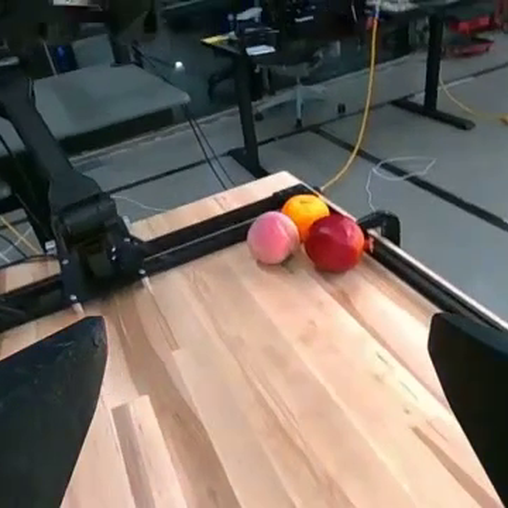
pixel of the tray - Not found
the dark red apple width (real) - 81mm
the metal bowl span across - Metal bowl not found
